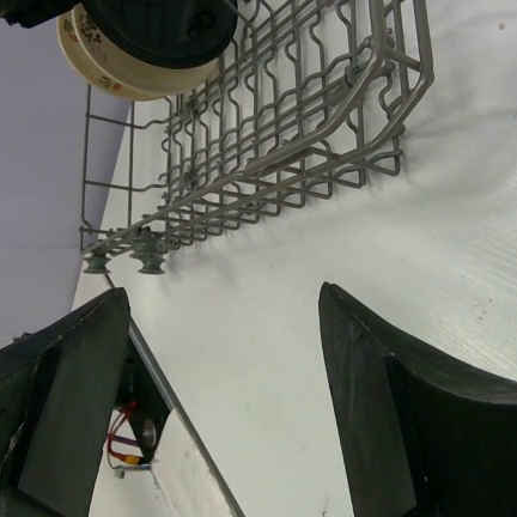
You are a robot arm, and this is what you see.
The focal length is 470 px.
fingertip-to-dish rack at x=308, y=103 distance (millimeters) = 254
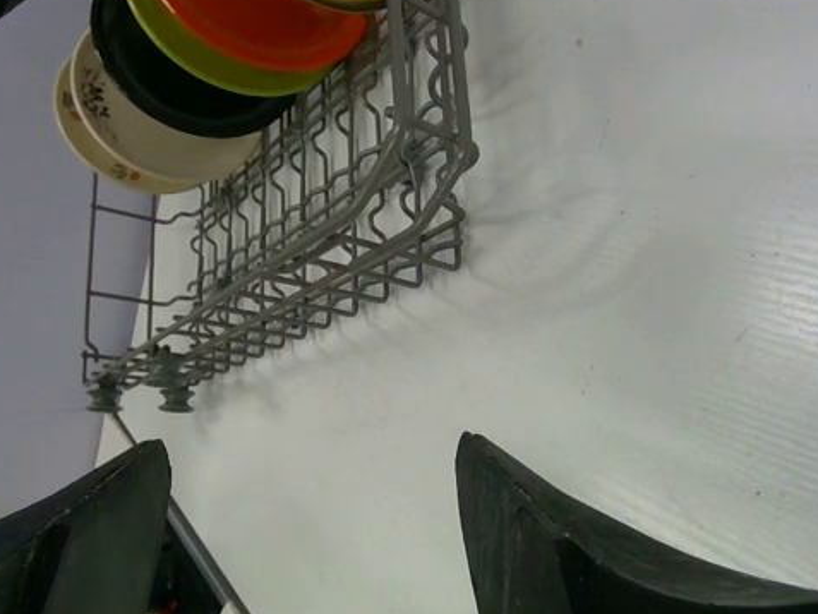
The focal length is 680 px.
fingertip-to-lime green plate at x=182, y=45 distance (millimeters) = 338
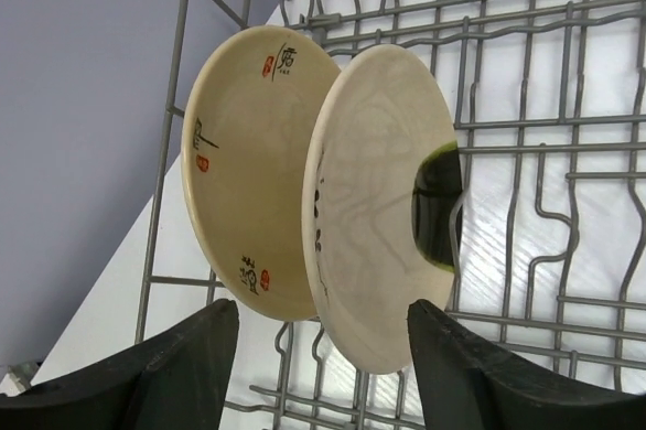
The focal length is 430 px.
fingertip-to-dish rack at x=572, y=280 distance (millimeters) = 162
